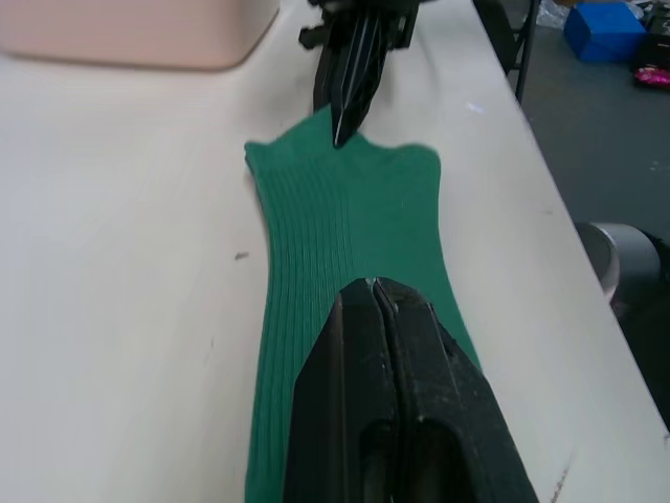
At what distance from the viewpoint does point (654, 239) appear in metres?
0.330

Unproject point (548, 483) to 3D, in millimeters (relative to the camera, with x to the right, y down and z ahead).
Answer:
(72, 79, 138)

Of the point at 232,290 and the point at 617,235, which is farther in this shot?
the point at 617,235

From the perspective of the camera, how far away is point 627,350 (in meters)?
0.173

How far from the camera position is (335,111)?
0.221m

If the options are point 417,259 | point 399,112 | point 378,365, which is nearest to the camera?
point 378,365

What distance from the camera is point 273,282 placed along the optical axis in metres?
0.167

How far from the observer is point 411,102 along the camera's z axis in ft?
0.937

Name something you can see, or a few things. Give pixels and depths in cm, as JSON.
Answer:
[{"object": "sock", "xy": [345, 231], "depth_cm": 18.1}]

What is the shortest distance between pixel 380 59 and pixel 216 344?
174mm

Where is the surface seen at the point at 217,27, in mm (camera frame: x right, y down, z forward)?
(-82, -153, 282)

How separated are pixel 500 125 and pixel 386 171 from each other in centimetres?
11.5

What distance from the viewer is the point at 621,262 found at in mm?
327

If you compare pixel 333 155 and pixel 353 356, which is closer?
pixel 353 356

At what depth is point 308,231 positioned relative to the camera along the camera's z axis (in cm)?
18.1

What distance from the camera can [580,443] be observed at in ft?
0.485

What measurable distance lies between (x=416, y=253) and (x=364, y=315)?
10.7 centimetres

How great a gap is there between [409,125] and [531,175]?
3.16 inches
